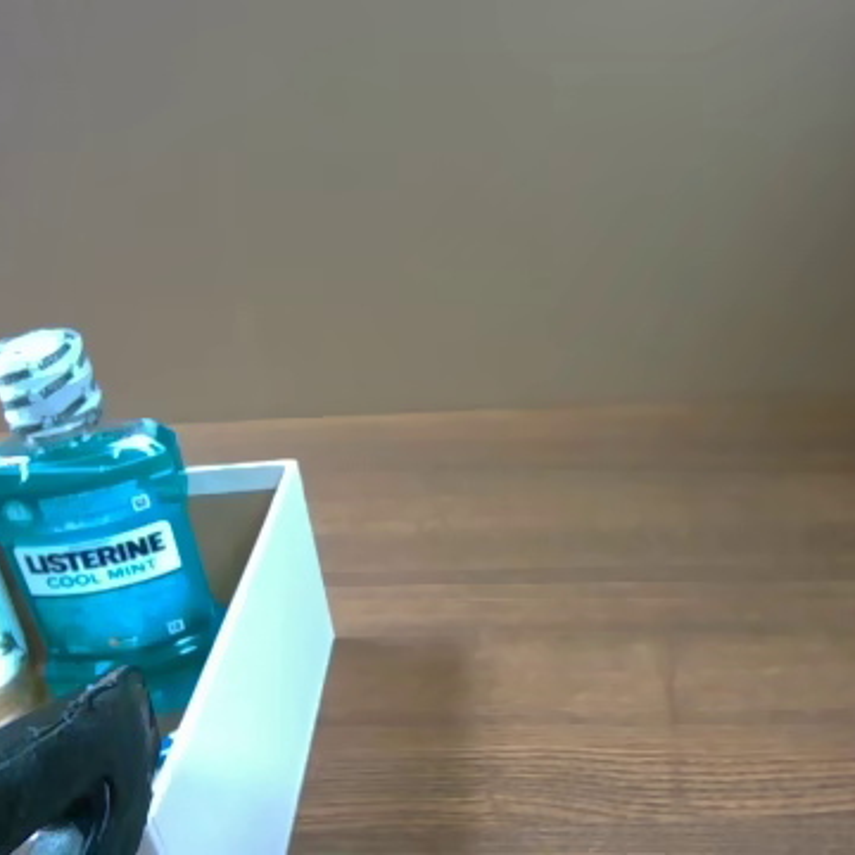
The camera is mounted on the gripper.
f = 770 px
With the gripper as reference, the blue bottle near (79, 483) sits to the left.
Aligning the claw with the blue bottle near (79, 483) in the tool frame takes 17 cm to the left and 7 cm down.
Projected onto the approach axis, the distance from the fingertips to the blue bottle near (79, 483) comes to 18 cm.
